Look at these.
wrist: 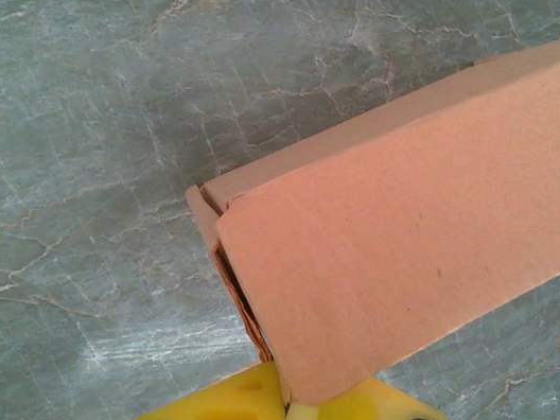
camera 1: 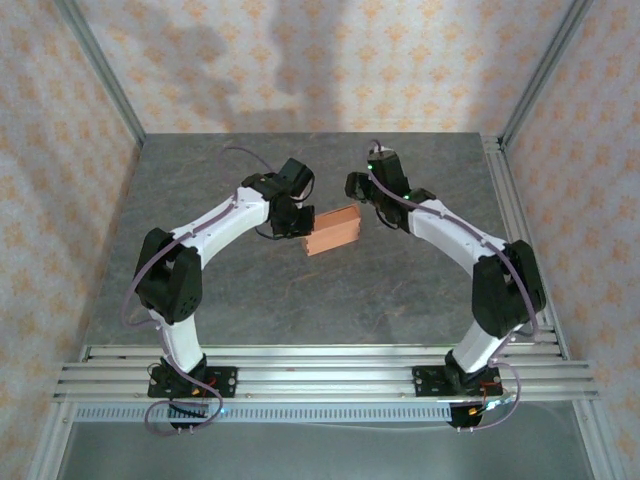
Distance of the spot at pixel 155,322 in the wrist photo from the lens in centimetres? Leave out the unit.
18.8
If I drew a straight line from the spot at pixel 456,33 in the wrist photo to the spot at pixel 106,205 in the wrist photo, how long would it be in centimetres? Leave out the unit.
17.7
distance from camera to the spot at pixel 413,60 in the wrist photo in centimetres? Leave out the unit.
19.5
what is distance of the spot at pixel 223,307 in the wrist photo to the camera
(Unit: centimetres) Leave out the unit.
19.5
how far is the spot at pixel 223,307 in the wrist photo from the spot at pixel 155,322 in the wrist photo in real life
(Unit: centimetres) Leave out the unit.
3.1
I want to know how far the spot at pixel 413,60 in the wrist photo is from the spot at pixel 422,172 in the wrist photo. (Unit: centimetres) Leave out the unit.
12.2
